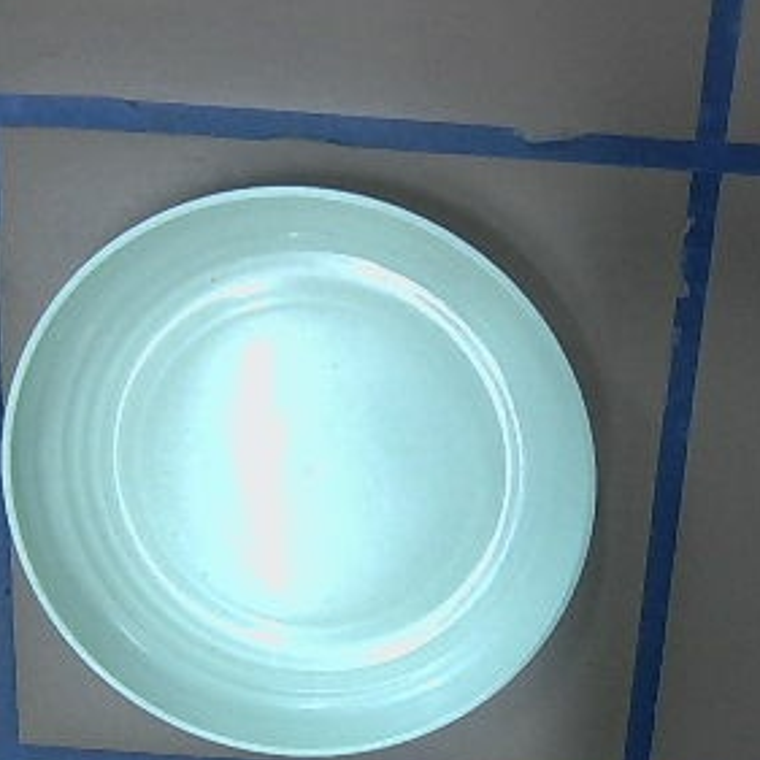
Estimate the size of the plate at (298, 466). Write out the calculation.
Real size ≈ 19.6 cm
Edges: (4, 470), (593, 470)
Size in the image = 593 - 4 = 589 px
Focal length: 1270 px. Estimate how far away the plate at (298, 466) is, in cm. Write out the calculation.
Depth = focal length × real size / size in the image = 1270 × 19.6 / 589 = 42.3 cm
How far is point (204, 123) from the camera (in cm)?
40.9
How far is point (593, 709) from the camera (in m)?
0.470
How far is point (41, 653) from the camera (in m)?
0.465
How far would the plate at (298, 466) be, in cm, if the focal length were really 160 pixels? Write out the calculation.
Depth = focal length × real size / size in the image = 160 × 19.6 / 589 = 5.3 cm
